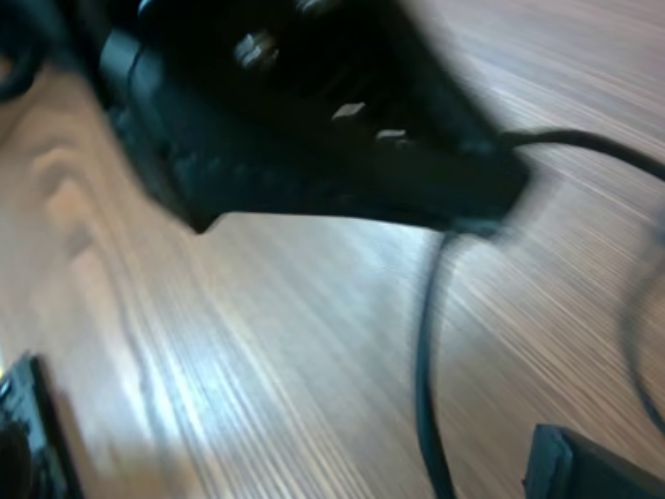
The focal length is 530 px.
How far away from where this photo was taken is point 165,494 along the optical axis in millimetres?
402

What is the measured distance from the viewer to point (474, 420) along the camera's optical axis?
12.61 inches

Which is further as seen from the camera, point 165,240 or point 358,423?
point 165,240

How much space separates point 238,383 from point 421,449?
5.98 inches

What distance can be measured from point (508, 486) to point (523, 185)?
249mm

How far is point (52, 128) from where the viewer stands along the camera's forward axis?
686mm

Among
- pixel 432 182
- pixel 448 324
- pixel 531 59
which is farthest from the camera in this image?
pixel 531 59

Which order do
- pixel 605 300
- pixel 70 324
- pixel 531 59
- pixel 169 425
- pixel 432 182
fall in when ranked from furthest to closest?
pixel 70 324, pixel 169 425, pixel 531 59, pixel 605 300, pixel 432 182

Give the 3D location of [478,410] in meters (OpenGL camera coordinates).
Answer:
(0.087, -0.097, -0.322)

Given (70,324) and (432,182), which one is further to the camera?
(70,324)

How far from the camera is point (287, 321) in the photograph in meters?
0.406

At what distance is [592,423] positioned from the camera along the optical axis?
29.4 centimetres

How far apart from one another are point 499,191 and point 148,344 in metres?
0.424

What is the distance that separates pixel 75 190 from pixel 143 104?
579 millimetres

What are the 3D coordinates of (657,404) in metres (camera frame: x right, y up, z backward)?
(0.168, -0.080, -0.284)

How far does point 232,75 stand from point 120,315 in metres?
0.446

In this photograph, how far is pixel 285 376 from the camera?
0.389 meters

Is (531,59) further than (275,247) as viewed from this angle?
No

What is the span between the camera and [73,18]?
10.5 centimetres

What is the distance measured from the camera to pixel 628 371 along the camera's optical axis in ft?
0.966

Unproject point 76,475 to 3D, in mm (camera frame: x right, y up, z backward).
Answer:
(-231, -204, -450)

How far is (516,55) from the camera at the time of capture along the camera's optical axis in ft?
1.297

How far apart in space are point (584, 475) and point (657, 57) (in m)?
0.349
